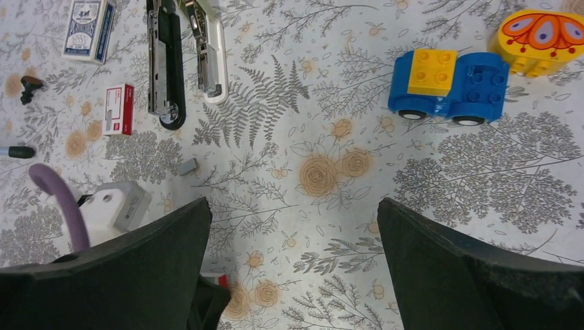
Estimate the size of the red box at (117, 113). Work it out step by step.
Real span ≈ 6.6 cm
Opposite edges: (117, 134), (118, 85)
Span in the image = √((118 − 117)² + (134 − 85)²) = 49 px
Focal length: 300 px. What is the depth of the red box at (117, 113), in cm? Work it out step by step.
Distance from the camera = focal length × real span / span in the image = 300 × 6.6 / 49 = 40.4 cm
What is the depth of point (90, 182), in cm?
41.9
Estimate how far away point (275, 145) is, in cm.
33.5
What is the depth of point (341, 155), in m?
0.31
